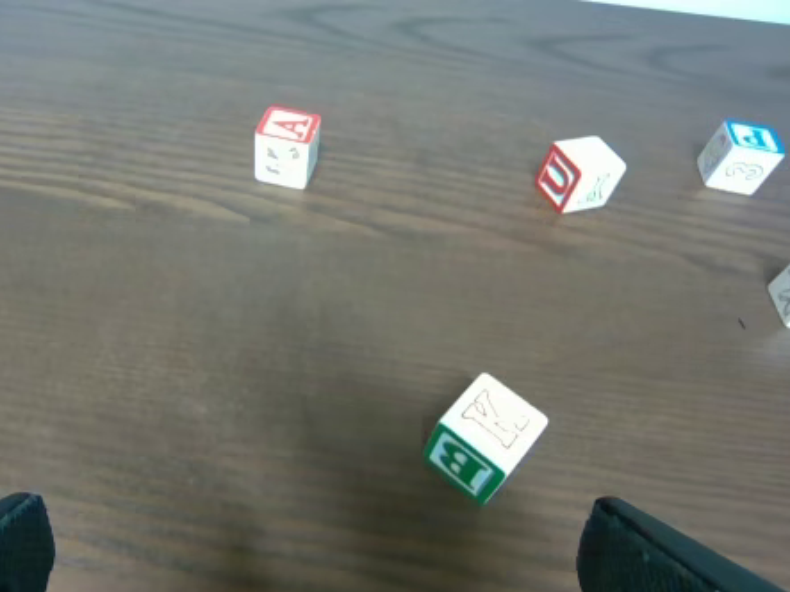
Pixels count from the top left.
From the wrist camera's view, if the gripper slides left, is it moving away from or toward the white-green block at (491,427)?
away from

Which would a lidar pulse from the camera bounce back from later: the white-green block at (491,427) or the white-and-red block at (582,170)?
the white-and-red block

